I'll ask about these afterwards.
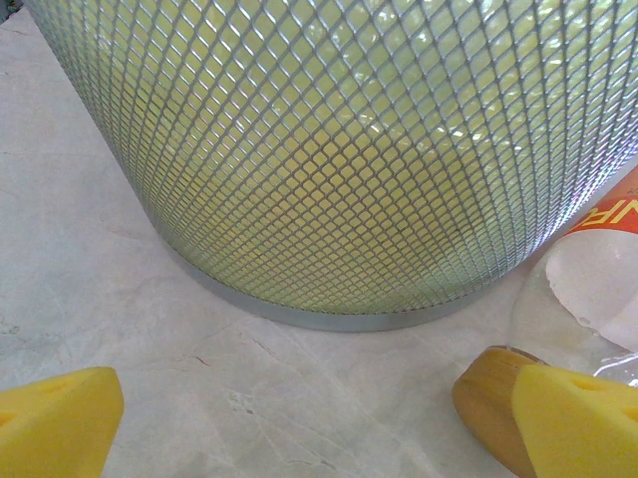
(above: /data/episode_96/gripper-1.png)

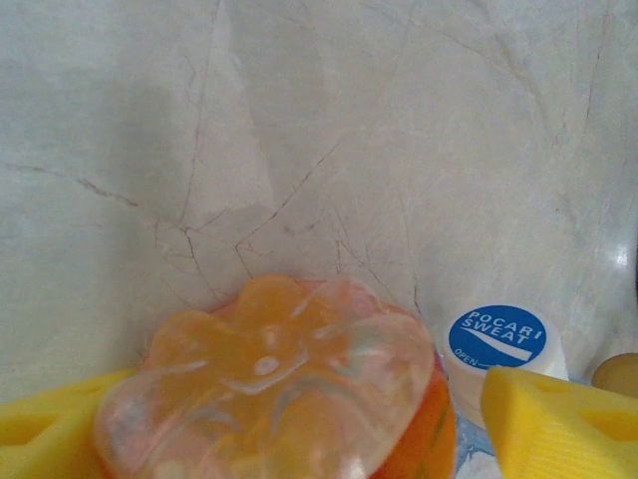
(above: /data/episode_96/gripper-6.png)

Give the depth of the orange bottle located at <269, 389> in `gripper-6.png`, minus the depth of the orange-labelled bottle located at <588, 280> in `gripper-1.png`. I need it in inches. -3.0
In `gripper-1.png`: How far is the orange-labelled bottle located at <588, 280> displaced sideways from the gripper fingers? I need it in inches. 4.1 right
